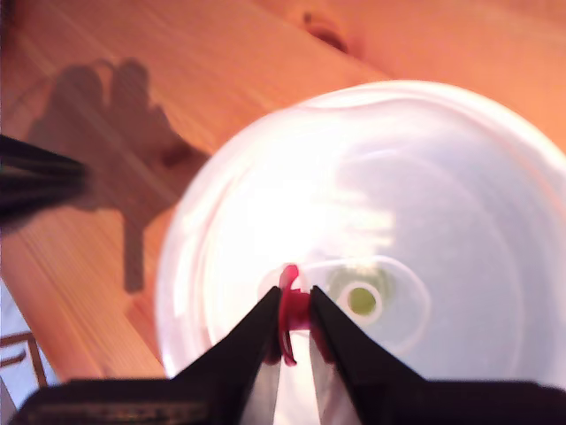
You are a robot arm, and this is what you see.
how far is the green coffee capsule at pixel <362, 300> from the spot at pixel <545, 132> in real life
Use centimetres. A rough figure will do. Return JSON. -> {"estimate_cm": 12}
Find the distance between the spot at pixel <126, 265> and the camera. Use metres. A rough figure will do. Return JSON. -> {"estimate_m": 0.31}
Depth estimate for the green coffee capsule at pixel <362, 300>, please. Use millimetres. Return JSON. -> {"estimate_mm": 214}
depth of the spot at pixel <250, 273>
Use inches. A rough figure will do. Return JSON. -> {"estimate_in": 10}
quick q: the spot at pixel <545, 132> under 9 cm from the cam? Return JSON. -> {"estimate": false}
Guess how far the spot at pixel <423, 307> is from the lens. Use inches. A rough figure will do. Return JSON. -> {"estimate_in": 8}
